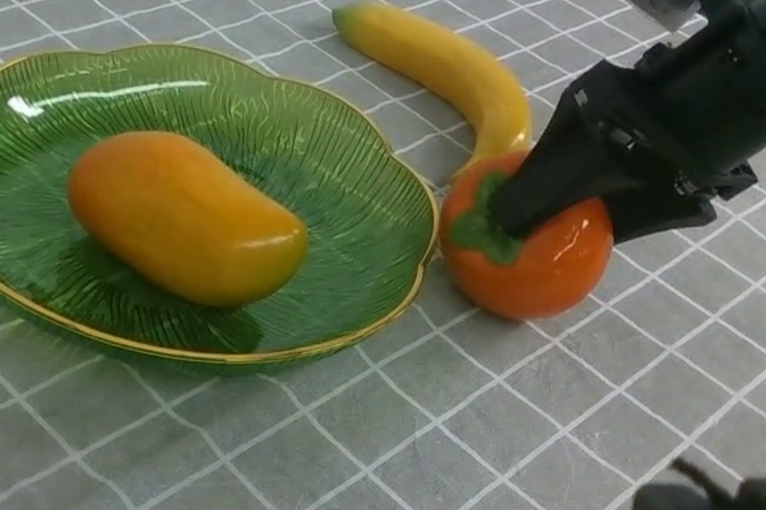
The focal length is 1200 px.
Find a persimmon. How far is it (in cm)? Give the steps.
Pixel: (530, 276)
Edges: (448, 195), (592, 288)
Size in the image = sqrt((592 - 448)**2 + (288 - 195)**2) = 171 px
True size ~ 8.3 cm
Depth = focal length * true size / size in the image = 1200 * 8.3 / 171 = 58.2 cm
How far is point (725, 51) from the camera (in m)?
0.503
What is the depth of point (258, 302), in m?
0.603
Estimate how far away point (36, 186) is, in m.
0.640
